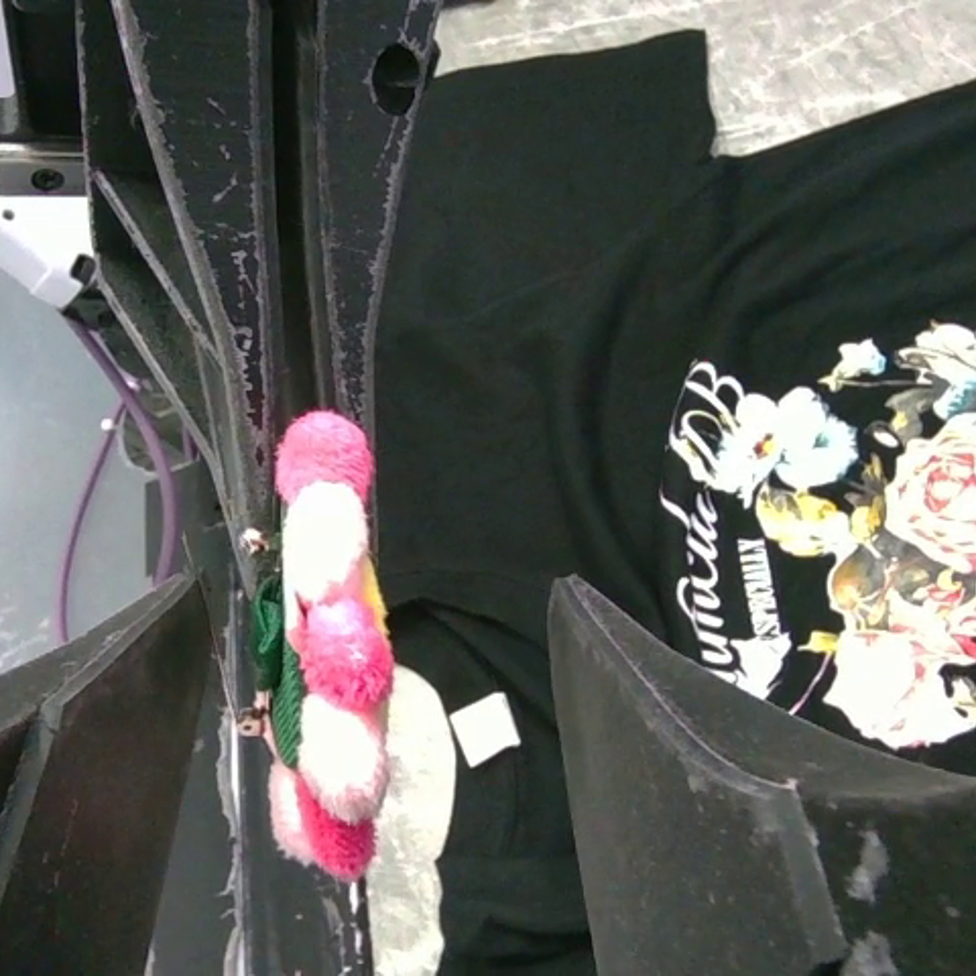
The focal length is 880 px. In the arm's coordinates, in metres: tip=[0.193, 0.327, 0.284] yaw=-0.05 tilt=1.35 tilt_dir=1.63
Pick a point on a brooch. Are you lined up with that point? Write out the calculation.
Brooch: pixel (332, 643)
Going straight down, the gripper lands at: (669, 788)
Gap right in the image ≈ 0.024 m, ignoring height (the point only appears left of the landing spot because of the viewpoint)
Gap up in the image ≈ -0.026 m, ignoring height (the point only appears above the landing spot because of the viewpoint)
Image right, in the arm's axes = (cos(yaw), sin(yaw)) = (cos(-0.05), sin(-0.05)) = (0.999, -0.050)
Image up, in the arm's axes = (-sin(yaw), cos(yaw)) = (0.050, 0.999)
Move = gap right * image right + gap up * image up = 0.024 * (0.999, -0.050) + (-0.026) * (0.050, 0.999) = (0.023, -0.027) m
Goal = tip + move = (0.193, 0.327) + (0.023, -0.027) = (0.216, 0.300) m
Length of the move = sqrt(0.023^2 + (-0.027)^2) = 0.035 m
Lined up (within 0.02 m)? 0.035 >= 0.02, so no
